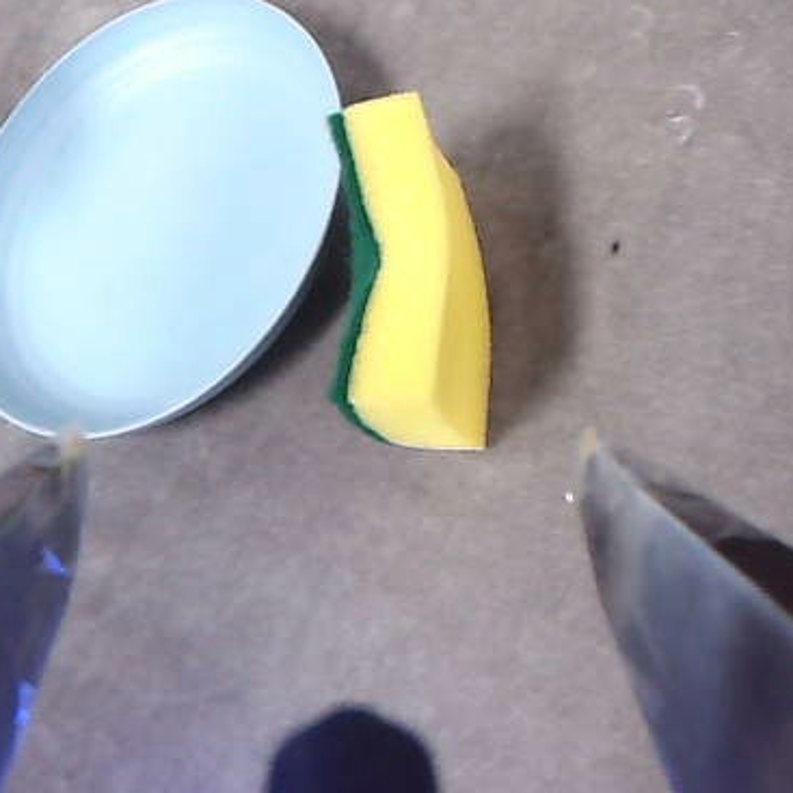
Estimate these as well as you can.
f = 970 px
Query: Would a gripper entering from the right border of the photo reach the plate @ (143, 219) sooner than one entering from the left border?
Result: no
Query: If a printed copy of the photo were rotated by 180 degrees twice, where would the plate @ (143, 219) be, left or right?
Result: left
